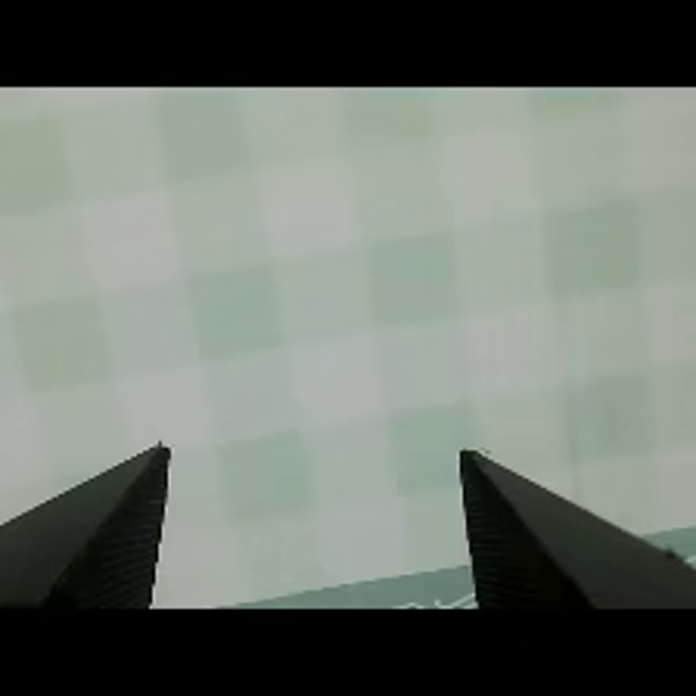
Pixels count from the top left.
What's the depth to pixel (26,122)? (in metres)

0.32m

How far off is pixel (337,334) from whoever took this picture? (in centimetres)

33cm

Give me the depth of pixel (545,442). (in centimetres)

34cm

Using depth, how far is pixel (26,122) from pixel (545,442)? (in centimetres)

27cm

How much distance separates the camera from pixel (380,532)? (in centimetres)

35cm

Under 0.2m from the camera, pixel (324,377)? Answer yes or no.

no

